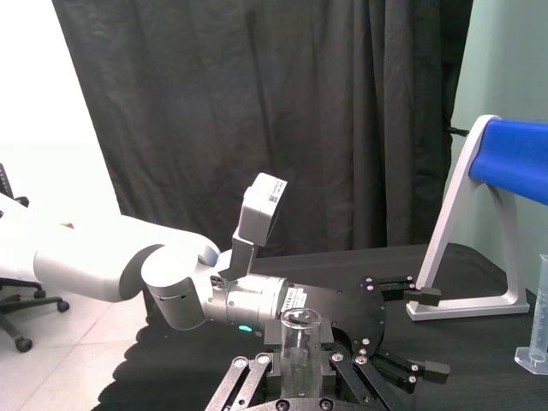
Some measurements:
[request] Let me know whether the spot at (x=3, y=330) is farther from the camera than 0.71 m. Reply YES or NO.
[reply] YES
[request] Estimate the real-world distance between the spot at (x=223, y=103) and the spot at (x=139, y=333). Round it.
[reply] approx. 0.8 m
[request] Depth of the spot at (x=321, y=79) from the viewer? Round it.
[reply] approx. 1.0 m
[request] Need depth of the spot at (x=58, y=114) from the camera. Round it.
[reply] approx. 2.0 m
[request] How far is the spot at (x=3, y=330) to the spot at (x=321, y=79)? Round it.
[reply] approx. 1.9 m
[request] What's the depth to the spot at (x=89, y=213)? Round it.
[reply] approx. 2.2 m
